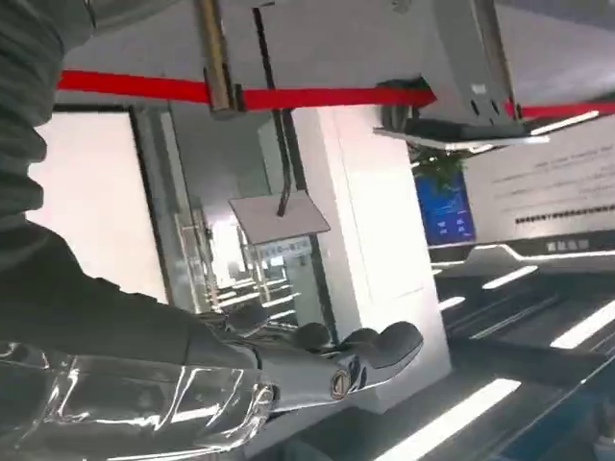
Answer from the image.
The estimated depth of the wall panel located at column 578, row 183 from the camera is 657.7 cm.
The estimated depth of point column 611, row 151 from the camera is 614.1 cm.
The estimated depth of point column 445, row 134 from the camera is 115.2 cm.
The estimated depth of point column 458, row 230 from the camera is 845.5 cm.
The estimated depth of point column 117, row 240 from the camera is 281.2 cm.
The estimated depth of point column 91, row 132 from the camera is 279.2 cm.
